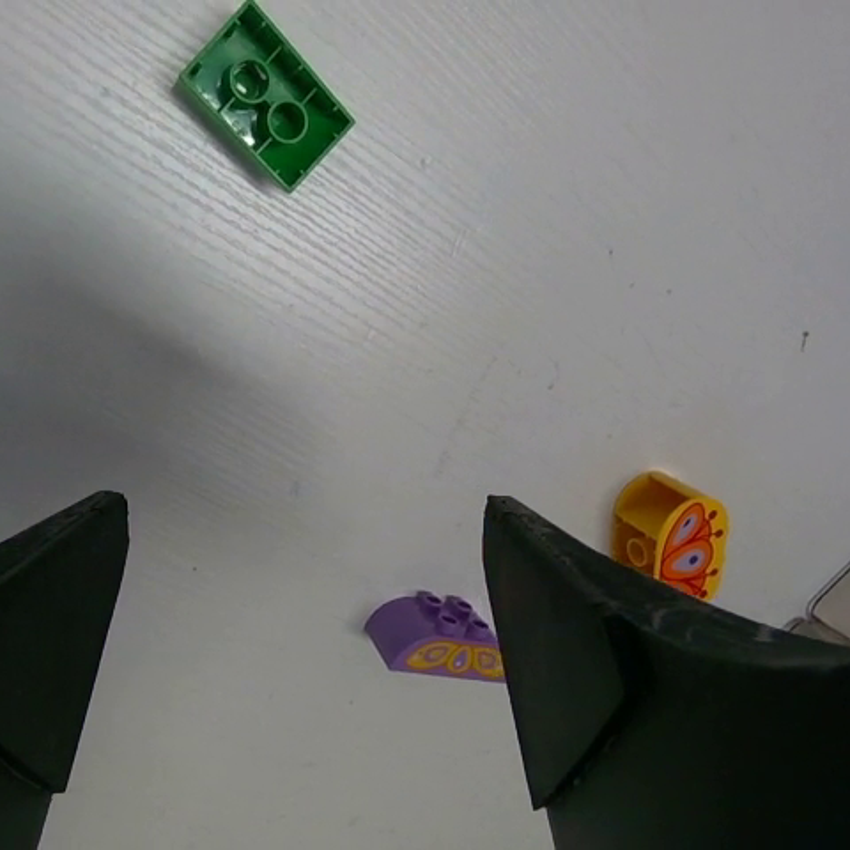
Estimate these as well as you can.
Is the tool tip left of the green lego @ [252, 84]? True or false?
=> false
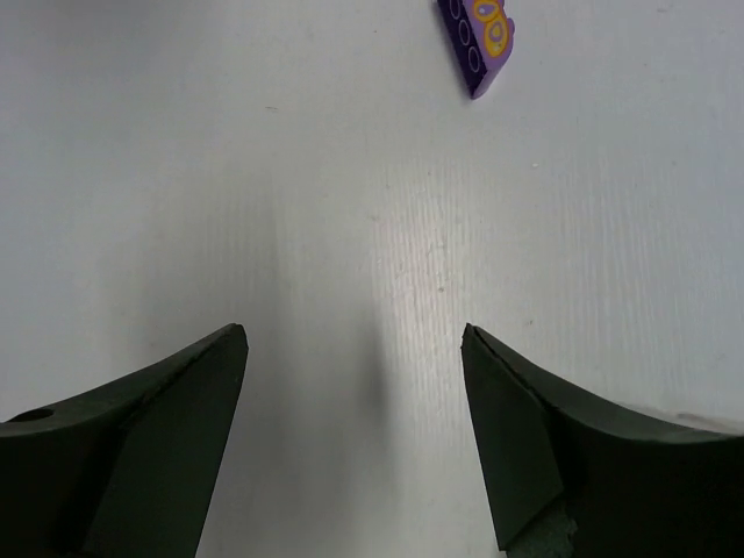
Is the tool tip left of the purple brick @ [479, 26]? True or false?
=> true
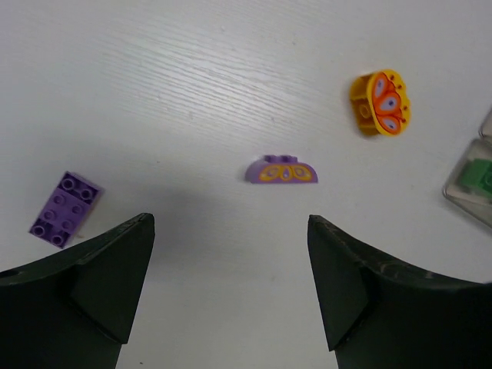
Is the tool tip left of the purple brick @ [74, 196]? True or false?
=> false
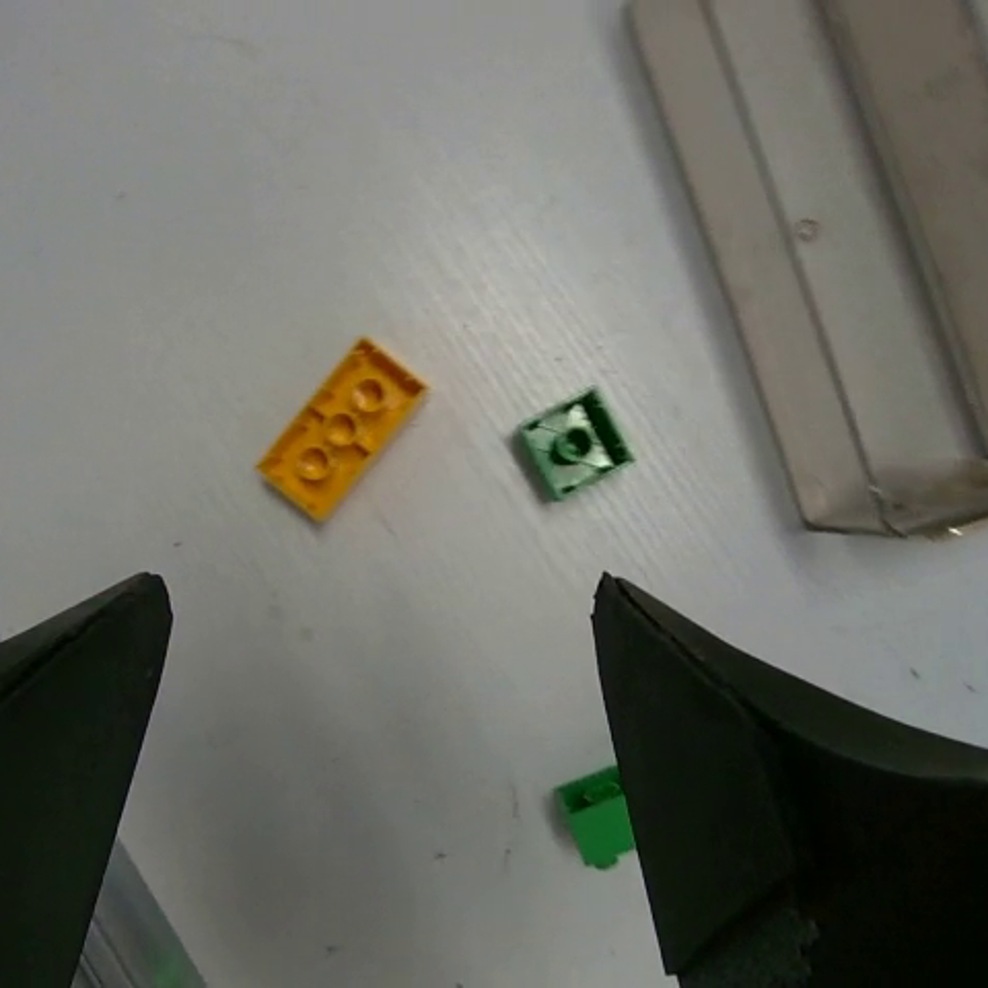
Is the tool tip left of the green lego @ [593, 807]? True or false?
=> true
